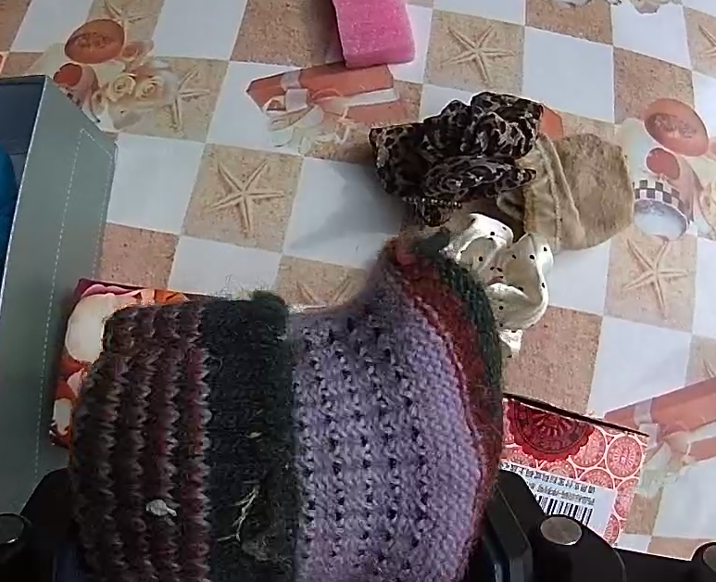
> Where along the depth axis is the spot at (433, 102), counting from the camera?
35.0 cm.
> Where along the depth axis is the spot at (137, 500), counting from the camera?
7.5 cm.
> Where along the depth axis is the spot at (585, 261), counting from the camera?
33.0 cm.
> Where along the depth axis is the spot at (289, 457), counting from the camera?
7.8 cm.
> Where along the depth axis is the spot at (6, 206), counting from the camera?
31.9 cm.
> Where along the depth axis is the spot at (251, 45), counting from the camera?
36.3 cm.
